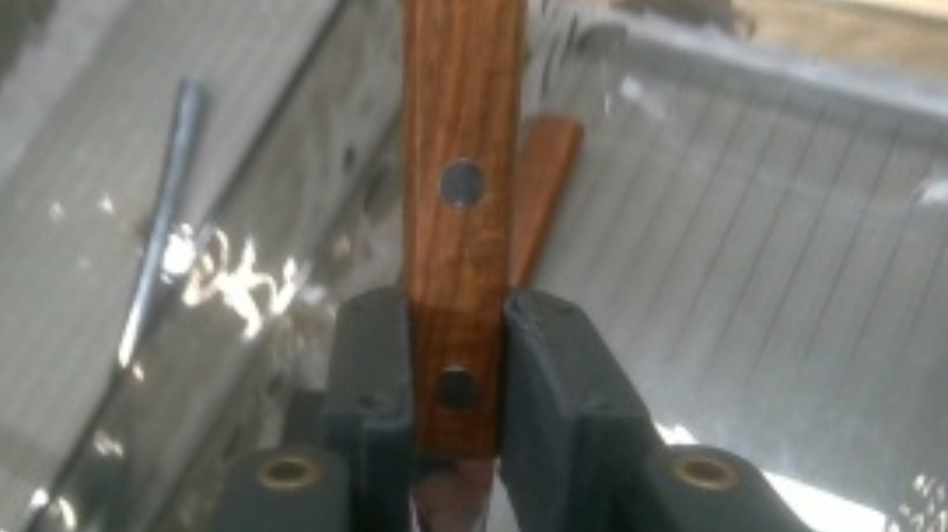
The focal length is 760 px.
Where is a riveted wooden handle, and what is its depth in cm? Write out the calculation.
Location: (460, 124)
Edges: (407, 168), (512, 168)
Apparent span = 512 − 407 = 105 px
Actual span ≈ 1.1 cm
Depth = focal length × actual span ÷ apparent span = 760 × 1.1 ÷ 105 = 8.0 cm
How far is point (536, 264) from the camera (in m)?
0.227
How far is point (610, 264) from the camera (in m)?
0.225
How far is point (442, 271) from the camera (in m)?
0.084
